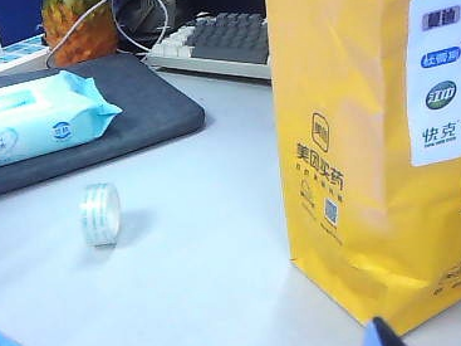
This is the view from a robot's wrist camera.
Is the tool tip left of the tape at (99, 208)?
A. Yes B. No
B
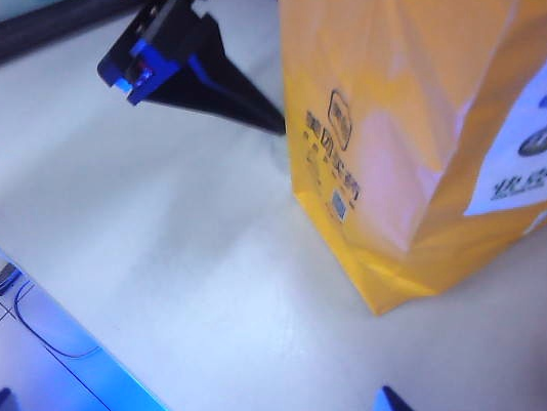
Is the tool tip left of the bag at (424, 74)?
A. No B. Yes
B
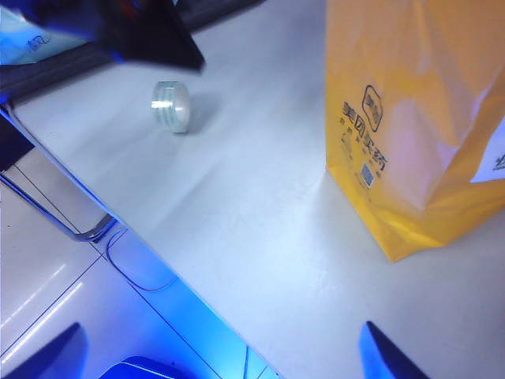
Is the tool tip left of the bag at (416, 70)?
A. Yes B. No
A
